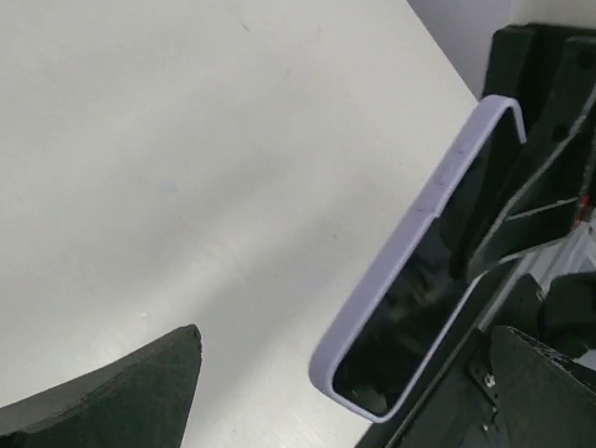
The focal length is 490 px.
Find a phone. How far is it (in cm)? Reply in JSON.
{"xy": [370, 357], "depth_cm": 20.3}
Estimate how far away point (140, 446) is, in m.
0.11
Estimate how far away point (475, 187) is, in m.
0.22
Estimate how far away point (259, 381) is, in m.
0.45
